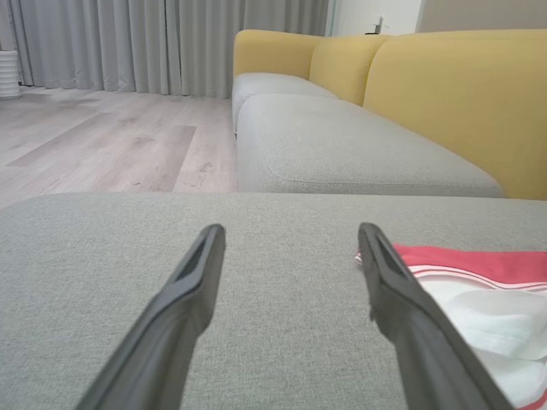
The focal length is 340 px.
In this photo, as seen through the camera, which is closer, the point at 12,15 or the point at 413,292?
the point at 413,292

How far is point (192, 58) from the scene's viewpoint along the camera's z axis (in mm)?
3439

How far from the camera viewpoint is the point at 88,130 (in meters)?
2.070

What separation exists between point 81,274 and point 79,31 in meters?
3.773

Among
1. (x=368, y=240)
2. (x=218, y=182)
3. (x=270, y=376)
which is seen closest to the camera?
(x=368, y=240)

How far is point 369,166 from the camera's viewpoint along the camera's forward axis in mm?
685

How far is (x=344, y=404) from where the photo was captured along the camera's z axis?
18.9cm

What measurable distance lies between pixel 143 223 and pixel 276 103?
96.2 centimetres

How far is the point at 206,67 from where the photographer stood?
3493 millimetres

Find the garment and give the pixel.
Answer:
[538, 333]

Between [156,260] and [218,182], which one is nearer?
[156,260]

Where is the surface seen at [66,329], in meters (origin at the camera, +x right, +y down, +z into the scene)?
(-0.140, 0.084, 0.228)

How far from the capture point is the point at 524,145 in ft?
2.345

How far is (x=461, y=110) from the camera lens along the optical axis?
921mm

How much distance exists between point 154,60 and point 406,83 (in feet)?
9.571

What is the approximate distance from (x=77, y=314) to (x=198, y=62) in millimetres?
3623

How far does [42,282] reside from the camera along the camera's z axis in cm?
27.1

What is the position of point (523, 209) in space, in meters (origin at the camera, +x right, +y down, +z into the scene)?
(0.369, 0.006, 0.467)
